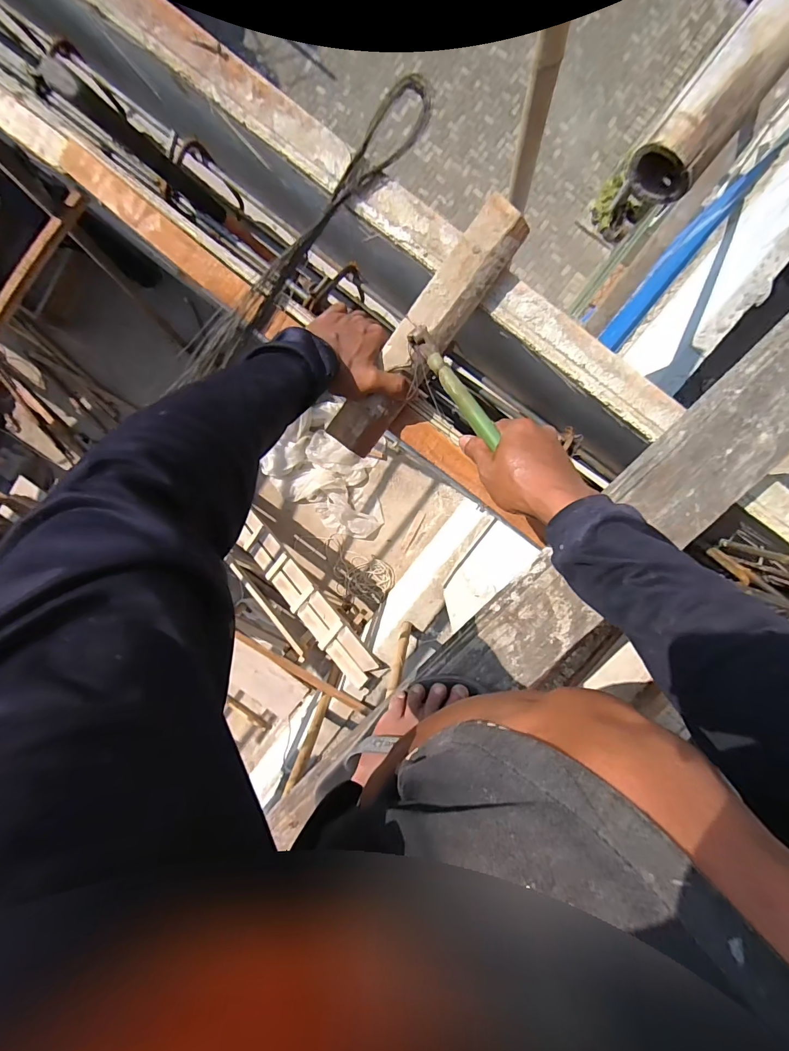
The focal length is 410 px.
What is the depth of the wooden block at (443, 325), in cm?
45.2
